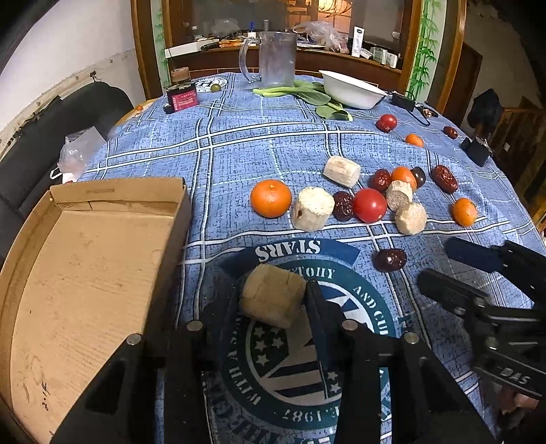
Given the beige chunk and the red jar, return the one closer to the camera.
Answer:
the beige chunk
How much jaw opening does the beige chunk require?
Answer:
3.4 centimeters
Which one is closer to the lens, the white bowl or the tomato, in this image?
Answer:
the tomato
